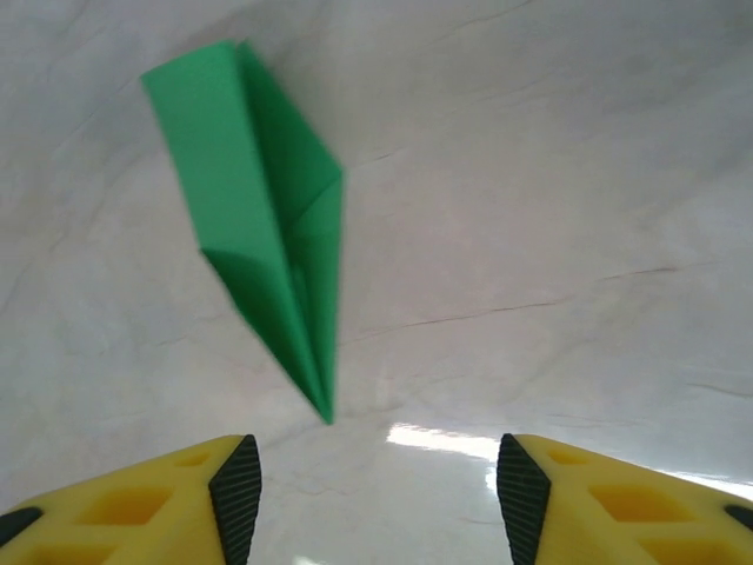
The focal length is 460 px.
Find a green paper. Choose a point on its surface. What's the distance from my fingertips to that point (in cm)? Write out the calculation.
Where the fingertips would meet: at (378, 458), depth ≈ 9.3 cm
Green paper: at (260, 179), depth ≈ 21.4 cm
Ahead = object depth - fingertip depth = 21.4 - 9.3 = 12.1 cm
Right of the fingertips ≈ -5.3 cm
Down from the fingertips ≈ -8.4 cm
Total distance = sqrt(ahead^2 + right^2 + down^2) = sqrt(12.1^2 + (-5.3)^2 + (-8.4)^2) = 15.7 cm
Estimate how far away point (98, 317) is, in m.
0.337
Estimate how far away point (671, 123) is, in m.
0.165
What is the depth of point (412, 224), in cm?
21.5
